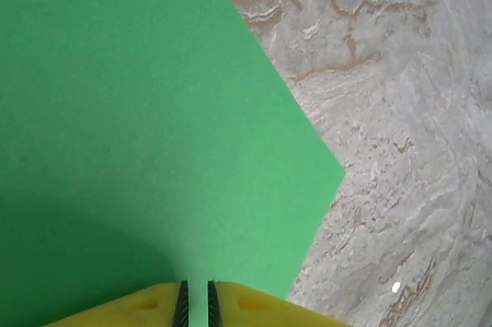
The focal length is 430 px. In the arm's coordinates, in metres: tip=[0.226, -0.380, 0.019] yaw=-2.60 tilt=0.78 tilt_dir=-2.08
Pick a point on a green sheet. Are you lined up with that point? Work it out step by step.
Green sheet: pixel (70, 132)
Going straight down, the gripper lands at: (186, 299)
Error right in the image ~ -0.026 m
Error up in the image ~ 0.038 m
Image right, in the arm's axes = (cos(yaw), sin(yaw)) = (cos(-2.60), sin(-2.60)) = (-0.857, -0.516)
Image up, in the arm's axes = (-sin(yaw), cos(yaw)) = (0.516, -0.857)
Move = error right * image right + error up * image up = -0.026 * (-0.857, -0.516) + 0.038 * (0.516, -0.857) = (0.042, -0.019) m
New position = tip + move = (0.226, -0.380) + (0.042, -0.019) = (0.268, -0.399) m
Distance to move = sqrt(0.042**2 + (-0.019)**2) = 0.046 m
Lined up (within 0.02 m)? 0.046 >= 0.02, so no
